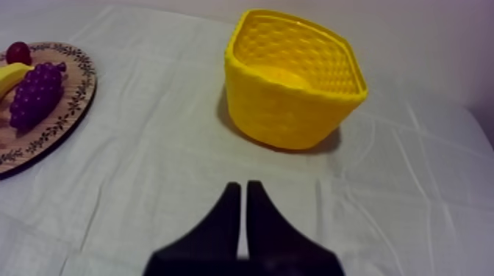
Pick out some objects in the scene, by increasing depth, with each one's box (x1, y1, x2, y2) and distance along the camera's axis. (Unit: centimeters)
- round wooden plate: [0, 42, 96, 179], 25.8 cm
- purple grape bunch: [10, 62, 66, 130], 29.0 cm
- yellow basket: [225, 10, 367, 150], 49.5 cm

